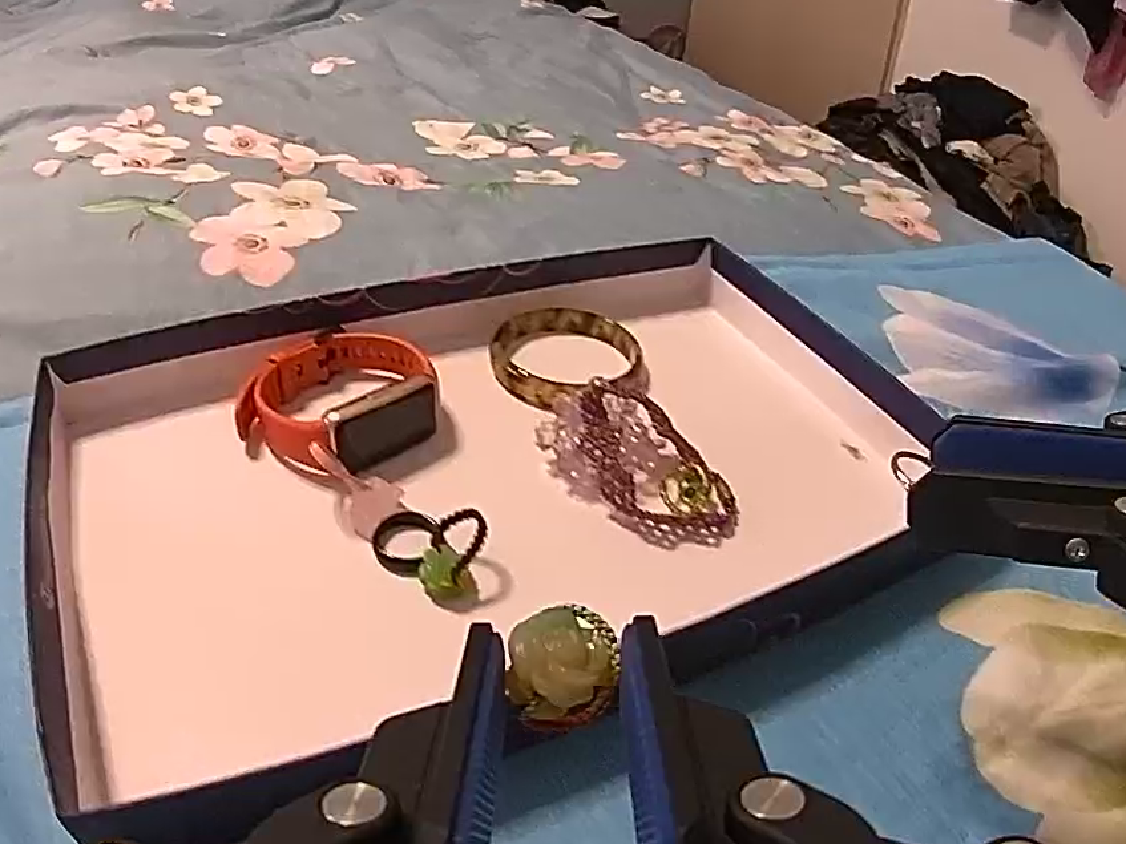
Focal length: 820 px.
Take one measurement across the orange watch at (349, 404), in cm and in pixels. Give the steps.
Real span ≈ 7.2 cm
Opposite edges: (235, 404), (438, 404)
Span in the image = 438 − 235 = 203 px
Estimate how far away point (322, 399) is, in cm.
30.0
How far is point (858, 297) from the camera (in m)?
0.410
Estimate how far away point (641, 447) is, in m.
0.272
